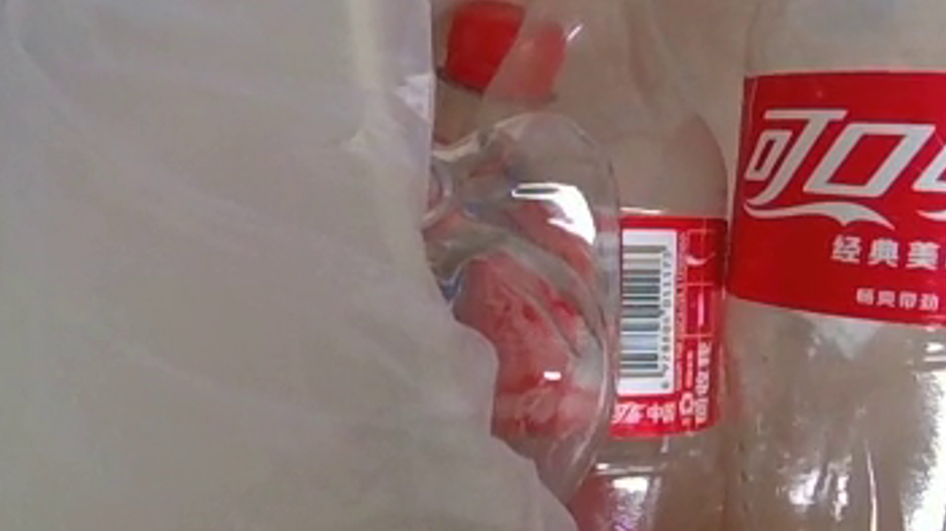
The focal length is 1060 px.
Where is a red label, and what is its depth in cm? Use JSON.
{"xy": [904, 195], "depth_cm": 18.9}
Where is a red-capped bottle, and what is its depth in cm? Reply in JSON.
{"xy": [928, 9], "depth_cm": 19.1}
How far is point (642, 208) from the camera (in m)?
0.21
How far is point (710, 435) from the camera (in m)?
0.22
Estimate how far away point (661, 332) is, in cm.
21.1
